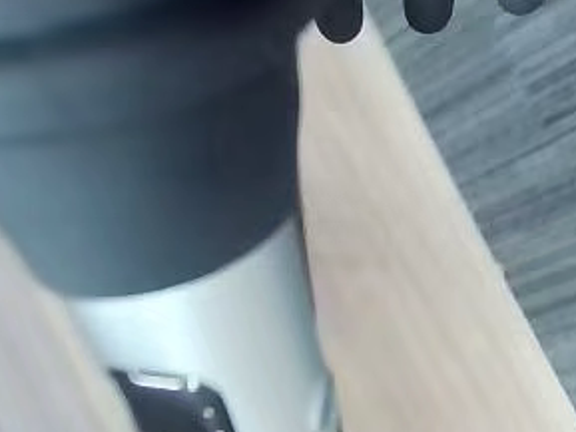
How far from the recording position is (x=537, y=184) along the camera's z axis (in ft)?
1.938

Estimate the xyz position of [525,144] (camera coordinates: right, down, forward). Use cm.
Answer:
(24.2, -7.3, 58.5)

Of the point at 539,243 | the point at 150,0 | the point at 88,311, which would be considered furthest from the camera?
the point at 539,243

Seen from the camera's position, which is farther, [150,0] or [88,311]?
[88,311]

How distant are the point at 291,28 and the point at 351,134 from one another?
582mm

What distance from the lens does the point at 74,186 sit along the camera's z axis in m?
0.050

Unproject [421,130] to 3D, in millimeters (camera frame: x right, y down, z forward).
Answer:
(144, -92, 632)

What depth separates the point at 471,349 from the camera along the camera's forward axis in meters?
0.617

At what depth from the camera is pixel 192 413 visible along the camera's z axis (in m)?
0.068

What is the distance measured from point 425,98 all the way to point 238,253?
0.604m

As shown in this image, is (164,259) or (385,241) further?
(385,241)

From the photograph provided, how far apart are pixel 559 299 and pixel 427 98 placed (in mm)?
257

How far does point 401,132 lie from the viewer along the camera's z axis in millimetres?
611

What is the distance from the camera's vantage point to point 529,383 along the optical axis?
0.603 m

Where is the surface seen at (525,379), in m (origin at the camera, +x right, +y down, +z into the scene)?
(0.241, 0.166, 0.599)

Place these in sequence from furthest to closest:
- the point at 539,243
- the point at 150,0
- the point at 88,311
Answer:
the point at 539,243
the point at 88,311
the point at 150,0

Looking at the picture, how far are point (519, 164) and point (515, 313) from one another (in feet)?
0.530

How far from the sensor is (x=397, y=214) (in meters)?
0.618

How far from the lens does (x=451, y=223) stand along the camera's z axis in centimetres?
61.1

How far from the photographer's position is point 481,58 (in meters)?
0.584

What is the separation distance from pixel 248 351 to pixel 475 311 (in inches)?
22.68

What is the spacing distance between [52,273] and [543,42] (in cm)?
58.1

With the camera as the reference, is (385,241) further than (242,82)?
Yes
